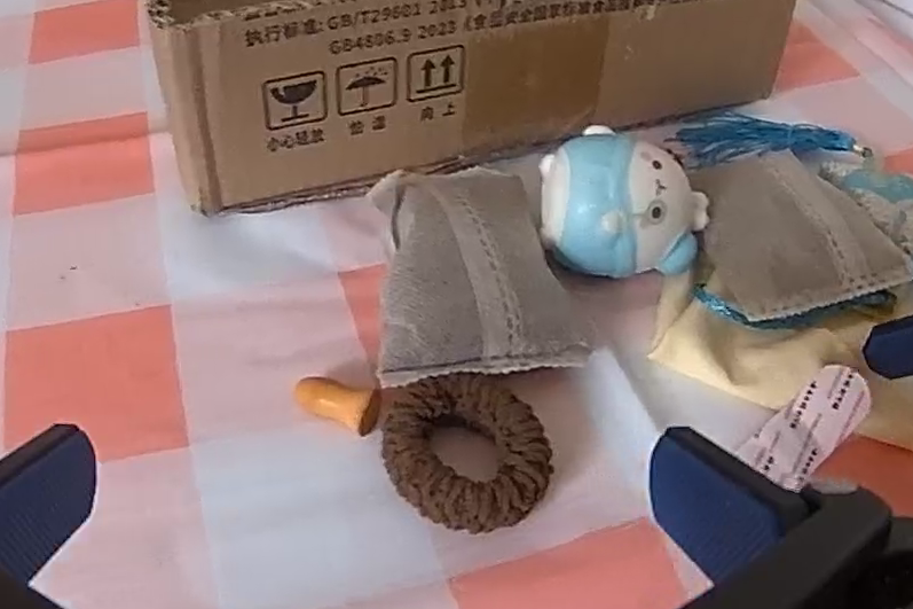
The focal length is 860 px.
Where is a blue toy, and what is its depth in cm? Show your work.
Position in the image: (621, 209)
Endpoints: (622, 277), (625, 137)
Span in the image = sqrt((625 - 622)^2 + (277 - 137)^2) = 140 px
Actual span ≈ 4.3 cm
Depth = focal length * actual span / span in the image = 860 * 4.3 / 140 = 26.4 cm
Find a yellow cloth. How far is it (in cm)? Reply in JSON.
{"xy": [755, 364], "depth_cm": 23.8}
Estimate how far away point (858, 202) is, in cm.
27.4
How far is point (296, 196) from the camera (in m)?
0.300
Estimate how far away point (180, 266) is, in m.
0.281
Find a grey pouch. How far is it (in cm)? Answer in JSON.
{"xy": [793, 244], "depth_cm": 25.2}
